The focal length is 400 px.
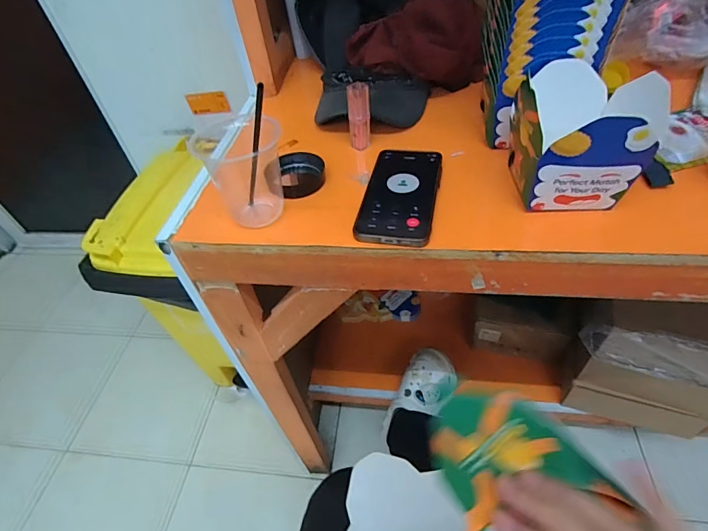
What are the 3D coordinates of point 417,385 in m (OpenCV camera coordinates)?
(0.146, 0.275, 0.919)

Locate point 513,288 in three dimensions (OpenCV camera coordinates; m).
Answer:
(0.169, 0.024, 0.425)

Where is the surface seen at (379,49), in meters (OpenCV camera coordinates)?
(0.038, -0.317, 0.591)

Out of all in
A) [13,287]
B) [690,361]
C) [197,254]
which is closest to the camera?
[197,254]

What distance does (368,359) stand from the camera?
1.151 meters

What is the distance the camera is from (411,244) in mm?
406

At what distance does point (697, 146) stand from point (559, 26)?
0.743 feet

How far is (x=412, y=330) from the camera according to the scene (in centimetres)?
111.9

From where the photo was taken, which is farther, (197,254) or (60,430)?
(60,430)

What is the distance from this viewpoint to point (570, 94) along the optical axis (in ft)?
1.412

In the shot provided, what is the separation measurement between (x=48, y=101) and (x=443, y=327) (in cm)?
189.1

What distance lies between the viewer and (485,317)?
1.009 meters

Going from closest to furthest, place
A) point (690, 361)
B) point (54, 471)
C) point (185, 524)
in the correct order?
point (690, 361) → point (185, 524) → point (54, 471)

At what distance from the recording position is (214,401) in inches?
47.86

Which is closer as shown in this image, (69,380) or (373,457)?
(373,457)

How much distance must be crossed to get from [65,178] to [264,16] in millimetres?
1731

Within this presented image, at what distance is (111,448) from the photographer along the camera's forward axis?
45.83 inches

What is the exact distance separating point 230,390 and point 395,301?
560 millimetres

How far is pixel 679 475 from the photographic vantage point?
1.066m

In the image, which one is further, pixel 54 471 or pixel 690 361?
pixel 54 471

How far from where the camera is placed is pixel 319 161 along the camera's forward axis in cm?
49.8

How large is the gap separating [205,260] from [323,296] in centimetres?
14.2

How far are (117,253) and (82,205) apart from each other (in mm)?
1425
